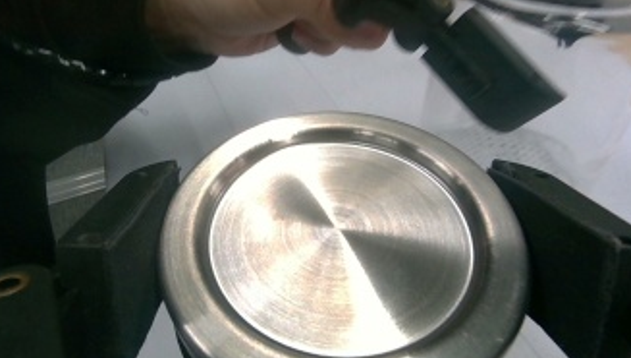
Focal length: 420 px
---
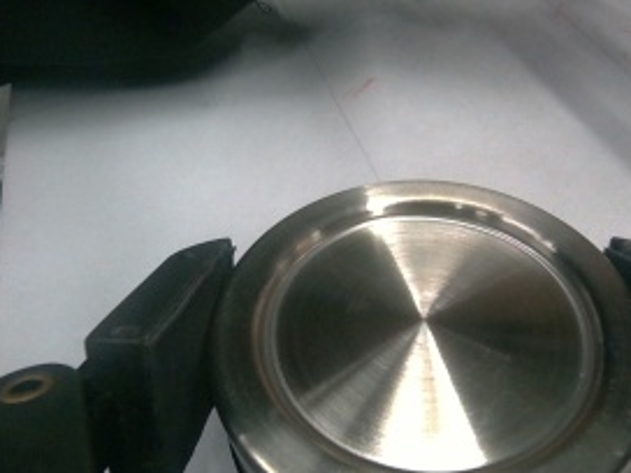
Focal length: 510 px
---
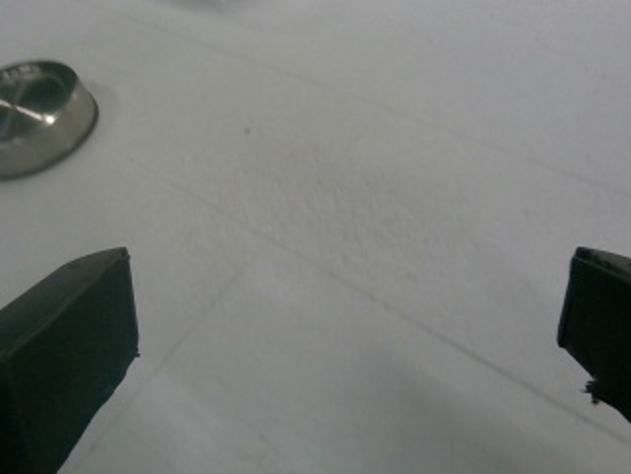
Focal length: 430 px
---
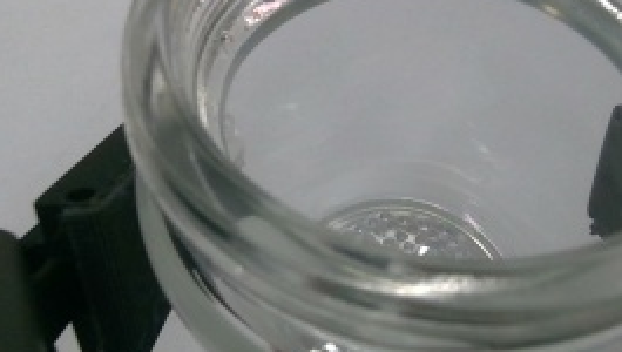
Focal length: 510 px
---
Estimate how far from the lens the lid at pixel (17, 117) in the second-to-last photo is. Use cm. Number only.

21.0

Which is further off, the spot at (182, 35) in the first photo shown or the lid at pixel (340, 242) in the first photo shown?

spot at (182, 35) in the first photo shown

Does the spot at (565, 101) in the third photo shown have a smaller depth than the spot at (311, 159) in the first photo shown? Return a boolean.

False

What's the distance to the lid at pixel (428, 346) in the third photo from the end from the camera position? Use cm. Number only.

7.3

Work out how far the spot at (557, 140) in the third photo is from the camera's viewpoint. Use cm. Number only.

19.4

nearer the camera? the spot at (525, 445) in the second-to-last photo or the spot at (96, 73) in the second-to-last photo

spot at (525, 445) in the second-to-last photo

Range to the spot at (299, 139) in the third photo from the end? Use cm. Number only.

15.9

